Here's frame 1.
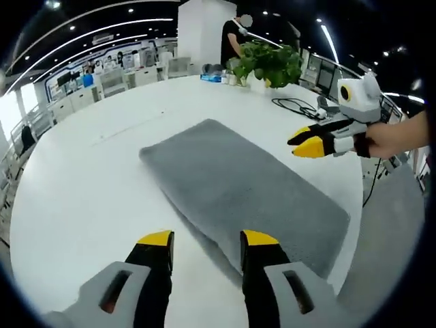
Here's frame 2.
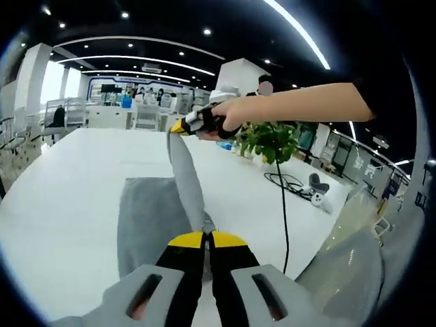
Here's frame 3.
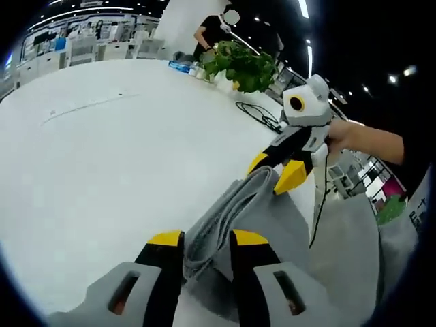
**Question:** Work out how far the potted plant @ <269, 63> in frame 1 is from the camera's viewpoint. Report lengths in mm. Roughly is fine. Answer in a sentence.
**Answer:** Along the camera's viewing axis, the potted plant @ <269, 63> in frame 1 is 495 millimetres out.

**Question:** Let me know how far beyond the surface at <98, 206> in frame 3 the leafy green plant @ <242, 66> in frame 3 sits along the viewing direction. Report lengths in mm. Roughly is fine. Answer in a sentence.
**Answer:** Measured from the camera, the leafy green plant @ <242, 66> in frame 3 sits behind the surface at <98, 206> in frame 3 by 395 millimetres.

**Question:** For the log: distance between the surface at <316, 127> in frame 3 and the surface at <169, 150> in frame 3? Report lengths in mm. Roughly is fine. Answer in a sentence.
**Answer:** Going straight from the surface at <316, 127> in frame 3 to the surface at <169, 150> in frame 3 covers 253 millimetres.

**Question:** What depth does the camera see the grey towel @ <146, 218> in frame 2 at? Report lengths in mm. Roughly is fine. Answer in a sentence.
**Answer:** The estimated depth of the grey towel @ <146, 218> in frame 2 from the camera is 289 millimetres.

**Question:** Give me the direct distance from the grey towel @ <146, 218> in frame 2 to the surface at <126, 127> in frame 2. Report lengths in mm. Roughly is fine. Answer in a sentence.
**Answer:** Measured point to point, the grey towel @ <146, 218> in frame 2 and the surface at <126, 127> in frame 2 are 2629 millimetres apart.

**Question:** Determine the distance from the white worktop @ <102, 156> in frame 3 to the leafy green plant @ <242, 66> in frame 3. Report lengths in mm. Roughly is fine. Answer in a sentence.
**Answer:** The distance of the white worktop @ <102, 156> in frame 3 from the leafy green plant @ <242, 66> in frame 3 is about 629 millimetres.

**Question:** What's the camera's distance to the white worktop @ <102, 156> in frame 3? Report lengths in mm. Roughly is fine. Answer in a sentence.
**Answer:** The distance from the camera to the white worktop @ <102, 156> in frame 3 is 174 millimetres.

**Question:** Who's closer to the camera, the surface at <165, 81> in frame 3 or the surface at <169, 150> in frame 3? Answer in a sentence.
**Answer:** Weighing the surface at <165, 81> in frame 3 against the surface at <169, 150> in frame 3 for camera distance, the nearer is the surface at <169, 150> in frame 3.

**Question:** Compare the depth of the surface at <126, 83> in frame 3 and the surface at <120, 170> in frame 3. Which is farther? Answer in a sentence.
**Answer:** Between the surface at <126, 83> in frame 3 and the surface at <120, 170> in frame 3, the greater distance from the camera belongs to the surface at <126, 83> in frame 3.

